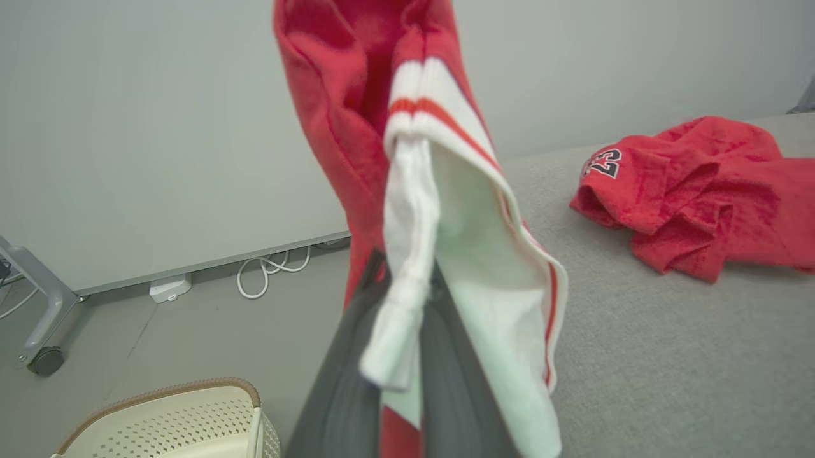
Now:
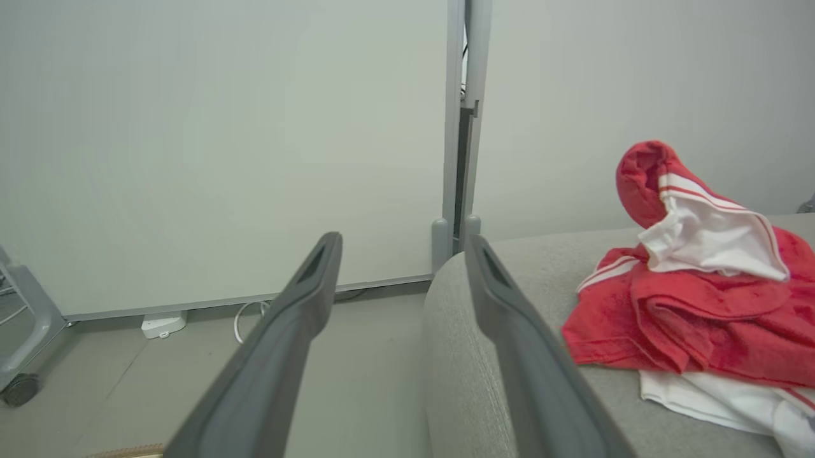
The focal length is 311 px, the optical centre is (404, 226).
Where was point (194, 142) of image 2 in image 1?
[161, 103]
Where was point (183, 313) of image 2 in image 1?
[187, 275]
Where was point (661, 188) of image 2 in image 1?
moved
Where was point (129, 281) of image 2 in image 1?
[128, 251]
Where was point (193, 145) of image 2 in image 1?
[161, 105]
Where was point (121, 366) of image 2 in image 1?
[136, 330]
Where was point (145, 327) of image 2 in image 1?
[153, 292]
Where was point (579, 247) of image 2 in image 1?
[551, 165]
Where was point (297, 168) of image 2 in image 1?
[270, 119]
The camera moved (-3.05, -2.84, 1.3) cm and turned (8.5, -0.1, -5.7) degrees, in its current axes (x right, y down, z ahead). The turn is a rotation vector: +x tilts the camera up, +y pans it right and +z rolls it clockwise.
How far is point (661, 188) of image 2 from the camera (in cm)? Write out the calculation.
In image 1: it moved, so can't triangulate
Estimated depth ≈ 23.6 cm
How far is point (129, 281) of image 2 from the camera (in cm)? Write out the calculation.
In image 1: (128, 251)
Lens distortion: too large to triangulate
Estimated depth ≈ 68.7 cm
